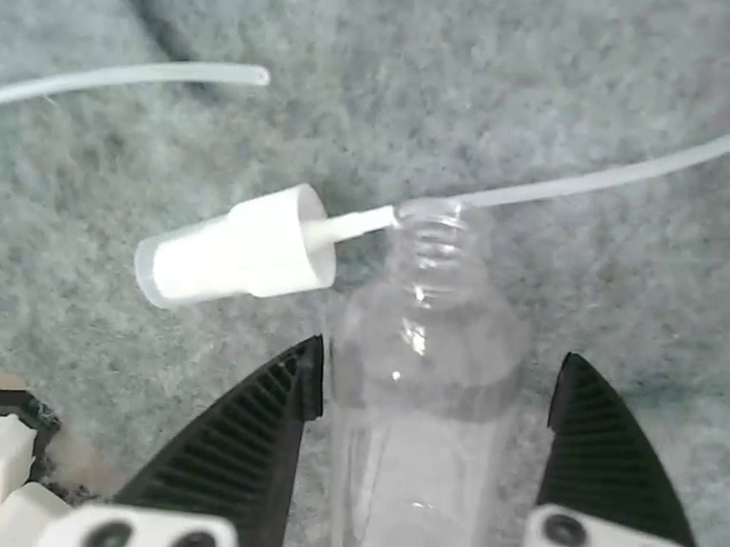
I'm checking: pixel column 299, row 84 further than 2.2 in from the camera?
a) No
b) Yes
=> b)
i need the depth for pixel column 80, row 366
a) 3.5 in
b) 6.2 in
c) 2.0 in
=> b)
does pixel column 621, row 500 sit closer to the lens than pixel column 99, row 361 does
a) No
b) Yes
=> b)
Quick one: depth of pixel column 558, row 138?
a) 2.2 in
b) 4.4 in
=> b)
What's the distance between pixel column 99, row 361 and pixel column 80, row 366?
=> 0.3 in
Say the depth of pixel column 29, row 127.
a) 2.1 in
b) 1.3 in
c) 4.8 in
d) 3.1 in
=> c)
In this image, is pixel column 282, row 78 over 2 in away from the camera?
a) Yes
b) No
=> a)
